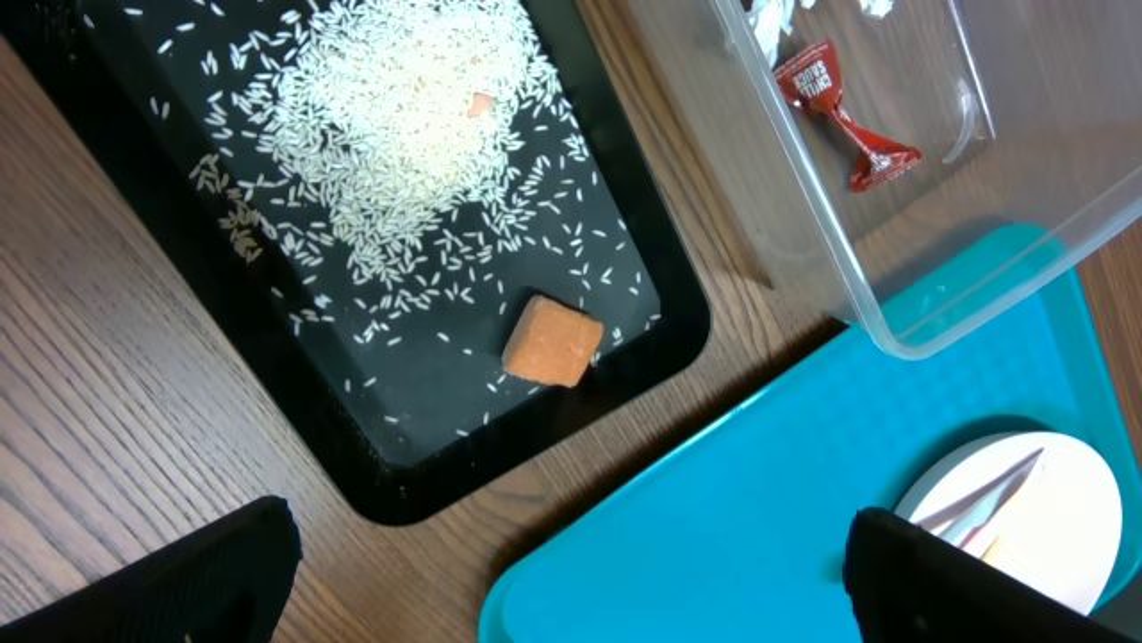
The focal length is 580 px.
Operator: Sweeping the gripper from the image's right edge toward its left edge, which object does it meet first, the red wrapper or the orange cube @ (557, 336)?
Robot: the red wrapper
Operator: A horizontal scan of the image sees the red wrapper before the orange cube @ (557, 336). At which edge, left or right, does the scan finish?
Robot: left
